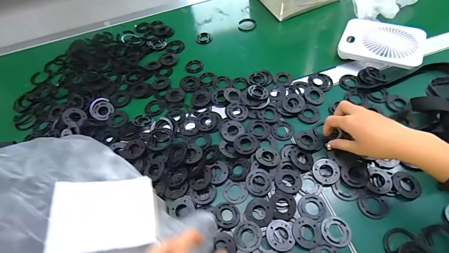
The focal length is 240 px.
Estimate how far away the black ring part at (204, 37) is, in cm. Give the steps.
Edge pixels: (196, 38), (212, 38)
Physical span ≈ 4.6 cm
Apparent span = 212 - 196 = 16 px
Distance = focal length * physical span / apparent span = 240 * 4.6 / 16 = 69.0 cm
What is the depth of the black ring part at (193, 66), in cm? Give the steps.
Edge pixels: (185, 66), (203, 66)
Physical span ≈ 4.5 cm
Apparent span = 203 - 185 = 18 px
Distance = focal length * physical span / apparent span = 240 * 4.5 / 18 = 60.0 cm
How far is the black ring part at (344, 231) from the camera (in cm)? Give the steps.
Edge pixels: (337, 216), (337, 247)
Physical span ≈ 4.8 cm
Apparent span = 247 - 216 = 31 px
Distance = focal length * physical span / apparent span = 240 * 4.8 / 31 = 37.2 cm
